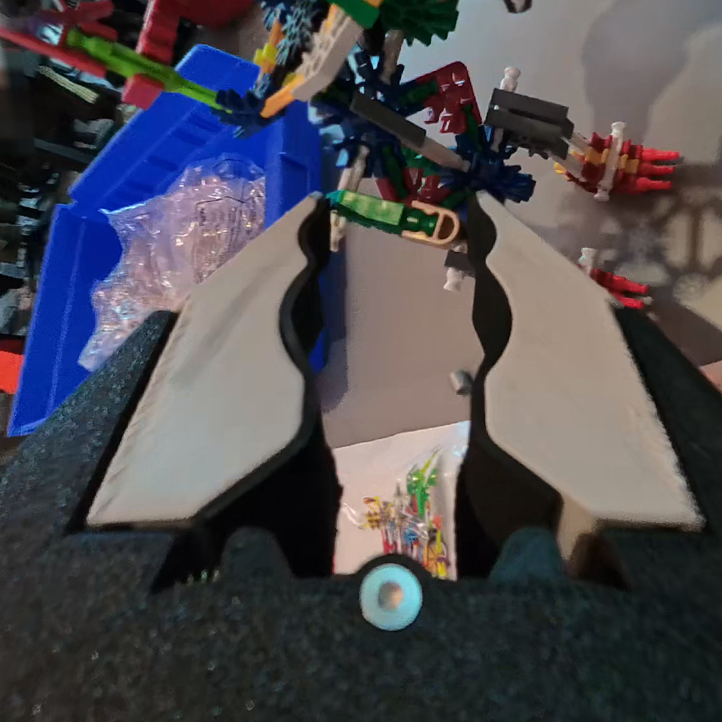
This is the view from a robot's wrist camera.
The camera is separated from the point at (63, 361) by 50 centimetres.
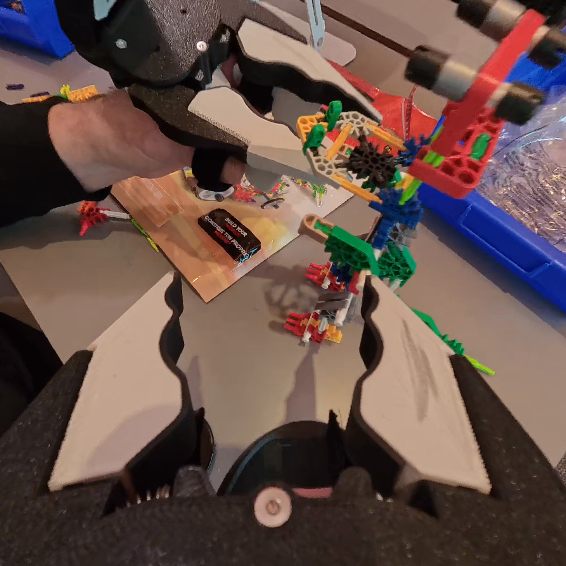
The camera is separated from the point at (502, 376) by 26 centimetres.
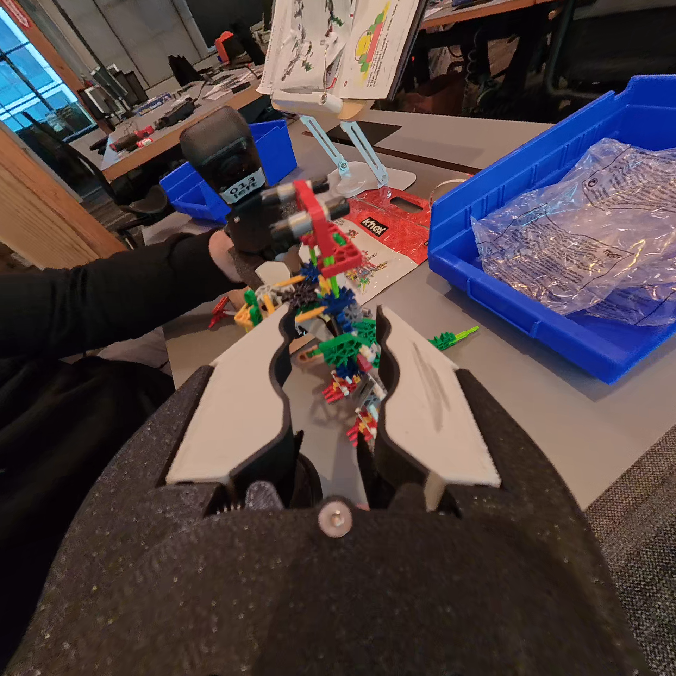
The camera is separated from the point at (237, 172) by 21 centimetres.
